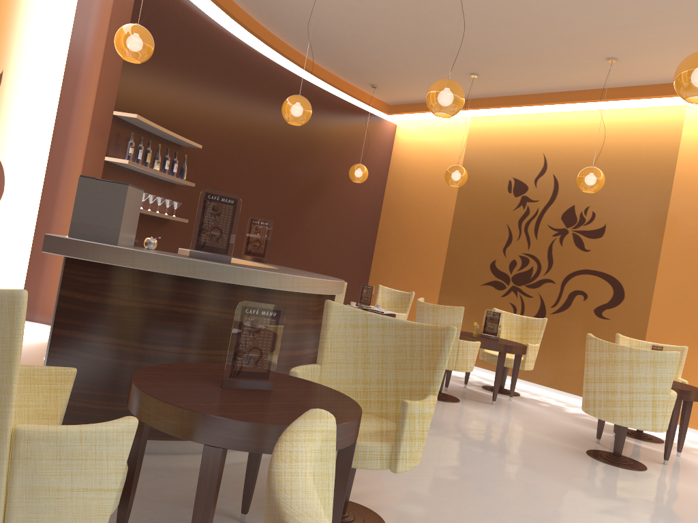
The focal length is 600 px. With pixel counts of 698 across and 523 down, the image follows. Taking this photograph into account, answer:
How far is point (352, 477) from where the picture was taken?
9.50ft

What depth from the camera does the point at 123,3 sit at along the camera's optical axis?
582 cm

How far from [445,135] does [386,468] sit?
7835 millimetres

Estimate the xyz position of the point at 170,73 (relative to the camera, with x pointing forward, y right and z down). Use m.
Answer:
(6.58, -1.95, -2.05)

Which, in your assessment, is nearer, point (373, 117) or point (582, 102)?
point (582, 102)

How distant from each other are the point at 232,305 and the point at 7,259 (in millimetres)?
3531

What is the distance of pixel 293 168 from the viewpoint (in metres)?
8.92

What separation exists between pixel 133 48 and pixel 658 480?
17.3 feet

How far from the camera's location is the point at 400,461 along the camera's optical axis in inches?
105

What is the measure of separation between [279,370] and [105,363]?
104cm

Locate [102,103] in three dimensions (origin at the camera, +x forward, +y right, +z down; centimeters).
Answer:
(582, -237, -152)

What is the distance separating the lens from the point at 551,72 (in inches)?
292

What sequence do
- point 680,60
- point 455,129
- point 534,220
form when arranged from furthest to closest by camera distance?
1. point 455,129
2. point 534,220
3. point 680,60

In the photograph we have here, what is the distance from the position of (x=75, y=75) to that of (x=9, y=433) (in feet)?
19.9

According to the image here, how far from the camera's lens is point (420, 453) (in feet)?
9.24

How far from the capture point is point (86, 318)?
10.4 ft

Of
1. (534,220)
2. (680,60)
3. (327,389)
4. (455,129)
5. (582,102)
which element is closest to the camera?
(327,389)

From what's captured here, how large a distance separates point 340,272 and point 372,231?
0.99 meters

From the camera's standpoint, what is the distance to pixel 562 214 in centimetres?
825

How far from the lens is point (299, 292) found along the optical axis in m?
3.83

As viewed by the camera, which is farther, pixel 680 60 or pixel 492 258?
pixel 492 258

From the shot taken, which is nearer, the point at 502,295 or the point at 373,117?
the point at 502,295

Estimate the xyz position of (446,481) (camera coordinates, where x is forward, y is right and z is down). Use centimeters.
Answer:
(378, 61, 138)
